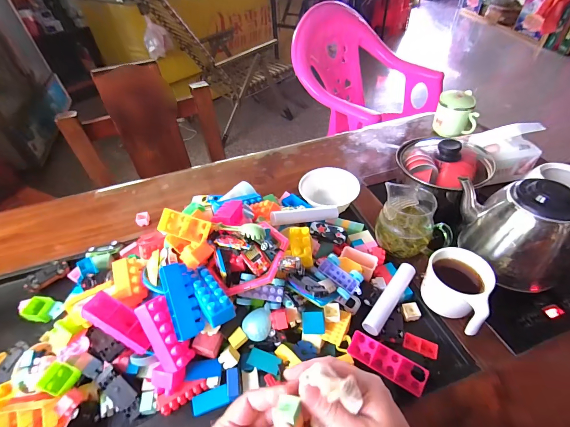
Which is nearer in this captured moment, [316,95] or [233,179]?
[233,179]

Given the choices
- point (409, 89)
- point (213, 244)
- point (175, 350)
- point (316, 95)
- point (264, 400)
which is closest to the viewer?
point (264, 400)

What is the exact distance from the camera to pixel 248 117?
268.3 cm

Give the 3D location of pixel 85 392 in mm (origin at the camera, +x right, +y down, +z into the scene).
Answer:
(-245, 220, 358)

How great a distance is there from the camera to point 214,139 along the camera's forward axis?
3.315 ft

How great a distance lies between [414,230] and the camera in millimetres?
474

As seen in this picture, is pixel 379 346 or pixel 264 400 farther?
pixel 379 346

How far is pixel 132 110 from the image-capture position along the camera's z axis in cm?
85.2

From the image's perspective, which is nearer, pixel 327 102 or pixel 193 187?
pixel 193 187

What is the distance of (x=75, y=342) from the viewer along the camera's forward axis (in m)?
0.368

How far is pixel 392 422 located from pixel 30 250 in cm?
64.8

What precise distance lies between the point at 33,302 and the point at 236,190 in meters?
0.366

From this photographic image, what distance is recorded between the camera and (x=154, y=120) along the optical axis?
89.5cm

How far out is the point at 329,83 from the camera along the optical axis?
1.411m

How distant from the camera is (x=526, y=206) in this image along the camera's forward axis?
37.9 cm

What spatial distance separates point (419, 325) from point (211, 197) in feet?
1.437

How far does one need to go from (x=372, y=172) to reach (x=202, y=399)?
0.514m

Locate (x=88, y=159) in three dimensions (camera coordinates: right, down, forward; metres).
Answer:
(-0.573, -0.157, 0.854)

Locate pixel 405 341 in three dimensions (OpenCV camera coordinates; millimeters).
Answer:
(163, 173, 395)

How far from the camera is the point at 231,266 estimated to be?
39.3cm

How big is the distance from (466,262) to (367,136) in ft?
1.576

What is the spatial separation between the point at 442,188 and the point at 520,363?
0.904 feet

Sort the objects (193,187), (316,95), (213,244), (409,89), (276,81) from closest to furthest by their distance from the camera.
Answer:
(213,244) < (193,187) < (316,95) < (409,89) < (276,81)
